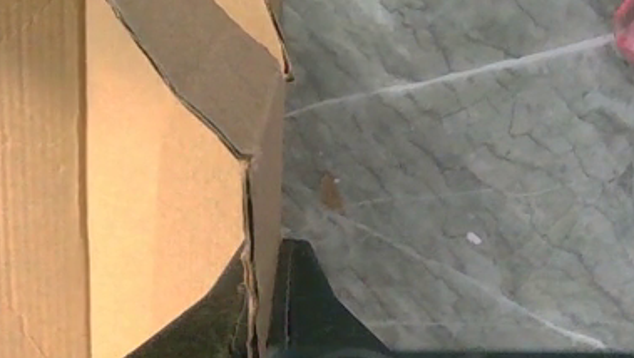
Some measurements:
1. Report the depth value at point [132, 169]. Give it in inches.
about 11.0 in
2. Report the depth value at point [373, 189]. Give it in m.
about 0.233 m
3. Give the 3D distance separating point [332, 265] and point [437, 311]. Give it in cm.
about 3.9 cm
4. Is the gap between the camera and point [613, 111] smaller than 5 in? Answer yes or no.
no
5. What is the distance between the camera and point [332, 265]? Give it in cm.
about 24.8 cm
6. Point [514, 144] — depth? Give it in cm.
about 20.7 cm
